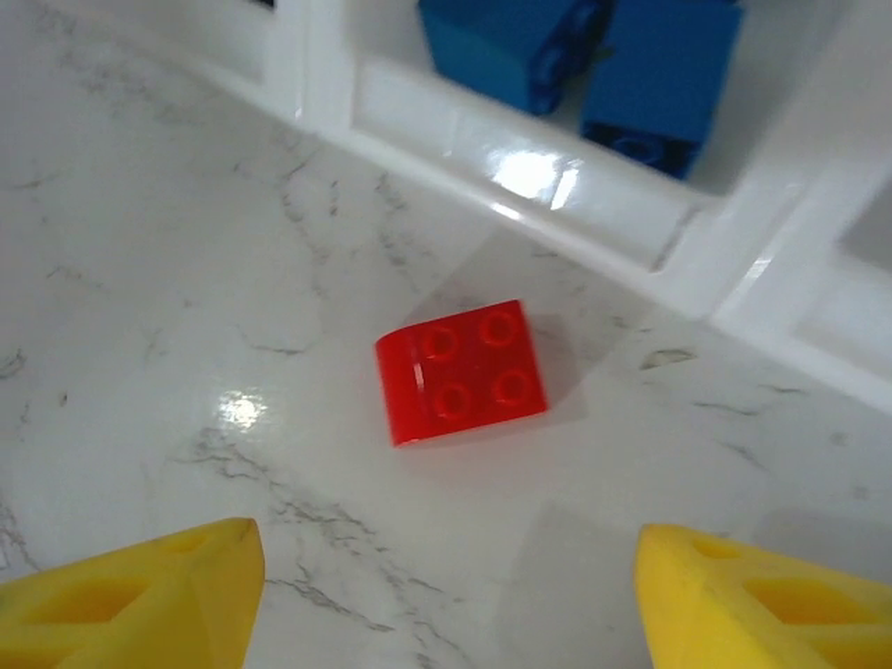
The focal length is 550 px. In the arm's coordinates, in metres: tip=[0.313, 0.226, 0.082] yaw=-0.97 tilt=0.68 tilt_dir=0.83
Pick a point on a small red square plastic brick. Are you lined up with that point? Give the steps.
Small red square plastic brick: pixel (463, 371)
Spot straight below the gripper: (492, 516)
Error right in the image ≈ -0.005 m
Error up in the image ≈ 0.039 m
Image right, in the arm's axes = (cos(yaw), sin(yaw)) = (cos(-0.97), sin(-0.97)) = (0.565, -0.825)
Image up, in the arm's axes = (-sin(yaw), cos(yaw)) = (0.825, 0.565)
Move = error right * image right + error up * image up = -0.005 * (0.565, -0.825) + 0.039 * (0.825, 0.565) = (0.029, 0.026) m
Goal = tip + move = (0.313, 0.226) + (0.029, 0.026) = (0.342, 0.252) m
Distance to move = sqrt(0.029^2 + 0.026^2) = 0.039 m
Lined up (within 0.02 m)? 0.039 >= 0.02, so no
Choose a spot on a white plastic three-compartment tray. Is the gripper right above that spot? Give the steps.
White plastic three-compartment tray: pixel (558, 183)
Spot straight below the gripper: (492, 516)
Error right in the image ≈ 0.022 m
Error up in the image ≈ 0.081 m
Image right, in the arm's axes = (cos(yaw), sin(yaw)) = (cos(-0.97), sin(-0.97)) = (0.565, -0.825)
Image up, in the arm's axes = (-sin(yaw), cos(yaw)) = (0.825, 0.565)
Move = error right * image right + error up * image up = 0.022 * (0.565, -0.825) + 0.081 * (0.825, 0.565) = (0.079, 0.028) m
Goal = tip + move = (0.313, 0.226) + (0.079, 0.028) = (0.392, 0.254) m
Distance to move = sqrt(0.079^2 + 0.028^2) = 0.084 m
Lined up (within 0.02 m)? 0.084 >= 0.02, so no
